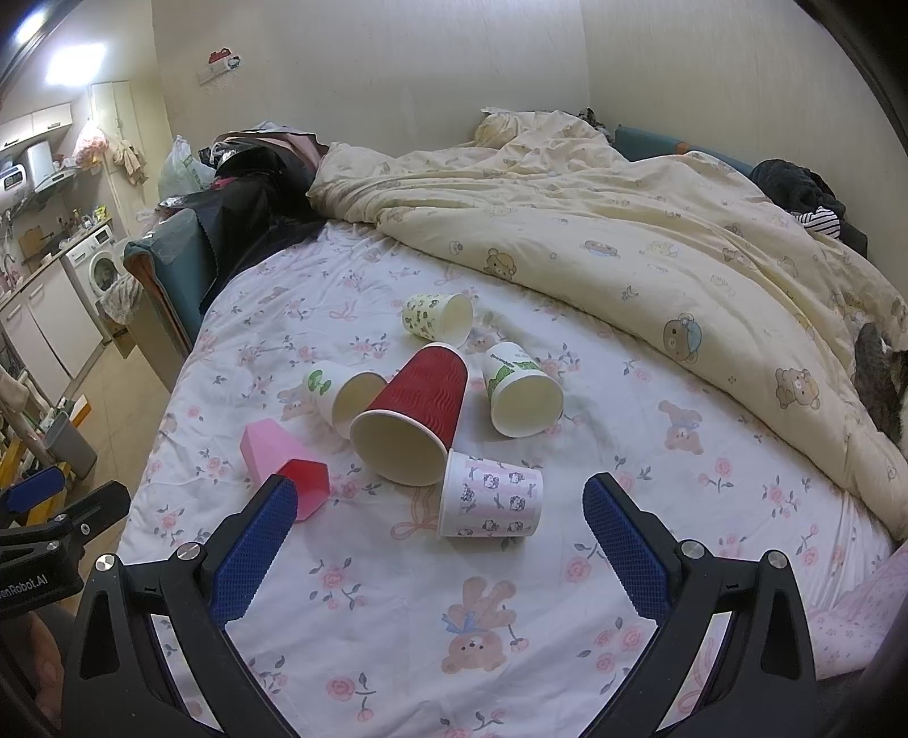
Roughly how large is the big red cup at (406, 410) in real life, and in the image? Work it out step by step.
Real size ≈ 13.3 cm
Edge pixels: (389, 480), (423, 347)
Size in pixels = √((423 − 389)² + (480 − 347)²) = 137 px
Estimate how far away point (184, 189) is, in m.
0.797
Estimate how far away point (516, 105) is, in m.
1.195
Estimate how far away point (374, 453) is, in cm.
29.4
